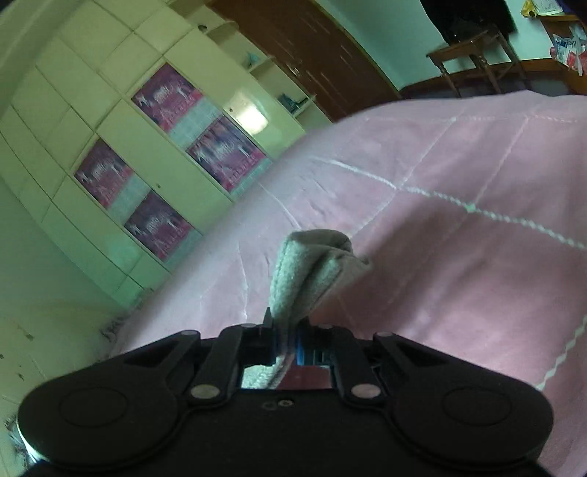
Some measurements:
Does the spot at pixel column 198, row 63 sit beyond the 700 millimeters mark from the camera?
yes
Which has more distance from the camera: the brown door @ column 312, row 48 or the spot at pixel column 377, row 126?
the brown door @ column 312, row 48
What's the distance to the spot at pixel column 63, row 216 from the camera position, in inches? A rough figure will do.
67 inches
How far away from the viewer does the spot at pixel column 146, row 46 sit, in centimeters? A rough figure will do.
143 centimeters
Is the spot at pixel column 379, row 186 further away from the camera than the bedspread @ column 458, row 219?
yes
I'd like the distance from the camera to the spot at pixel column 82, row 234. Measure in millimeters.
1804 millimeters
